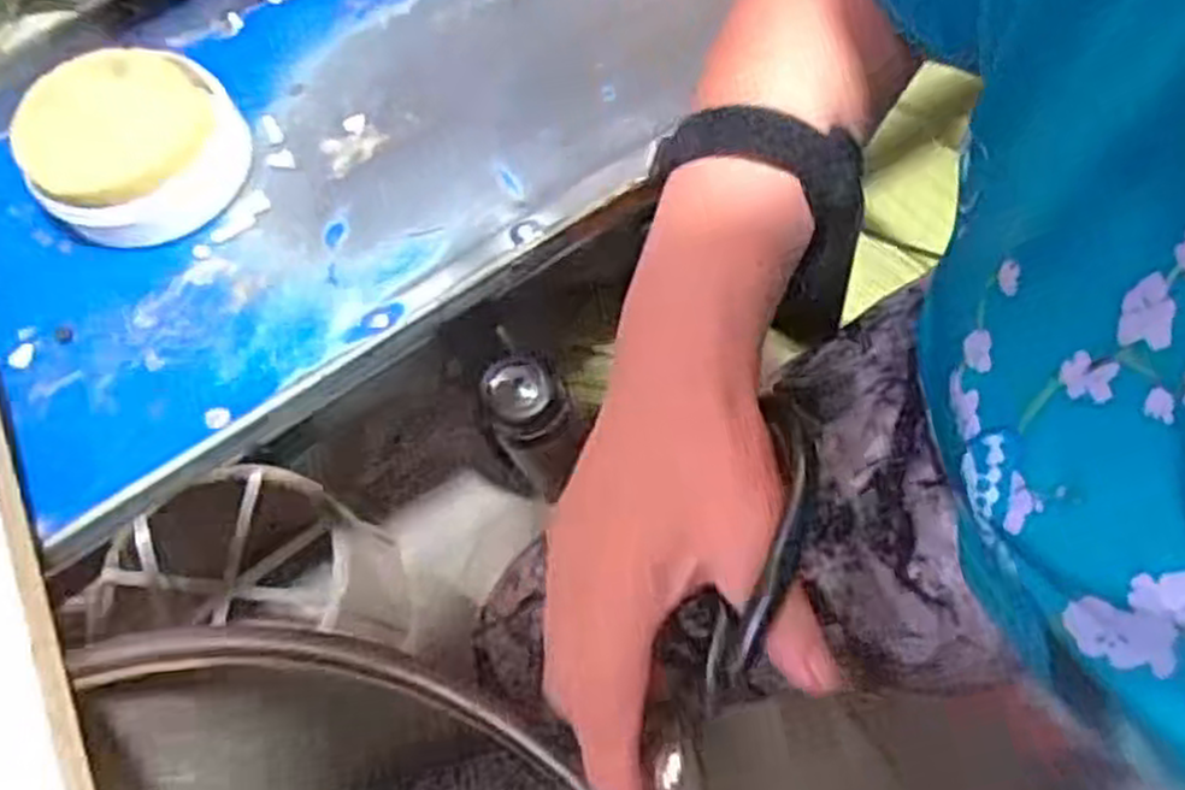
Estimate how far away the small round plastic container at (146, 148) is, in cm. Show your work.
Opposite edges: (10, 148), (254, 148)
True span ≈ 12.8 cm
Apparent span = 254 - 10 = 244 px
Focal length ≈ 950 px
Distance = focal length × true span / apparent span = 950 × 12.8 / 244 = 49.8 cm
